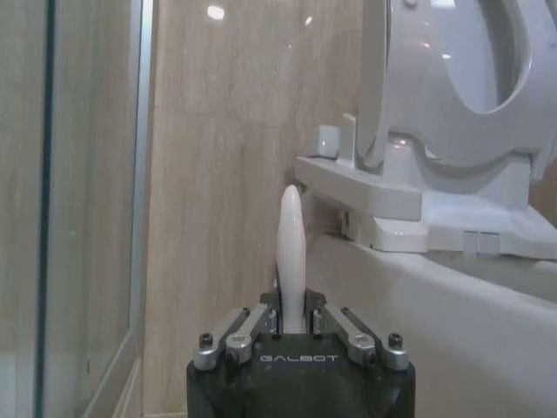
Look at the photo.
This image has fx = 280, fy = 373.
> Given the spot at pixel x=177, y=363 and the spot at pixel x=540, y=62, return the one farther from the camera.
The spot at pixel x=177, y=363.
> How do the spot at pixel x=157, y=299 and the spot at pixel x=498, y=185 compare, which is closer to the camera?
The spot at pixel x=498, y=185.
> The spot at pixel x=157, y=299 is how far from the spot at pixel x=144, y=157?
About 0.274 meters.
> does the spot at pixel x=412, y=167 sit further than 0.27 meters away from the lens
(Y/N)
Y.
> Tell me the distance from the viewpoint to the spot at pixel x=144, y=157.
About 0.716 meters.
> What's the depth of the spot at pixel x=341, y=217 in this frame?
About 0.566 meters.
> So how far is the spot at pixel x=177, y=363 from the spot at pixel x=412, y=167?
About 0.665 meters.
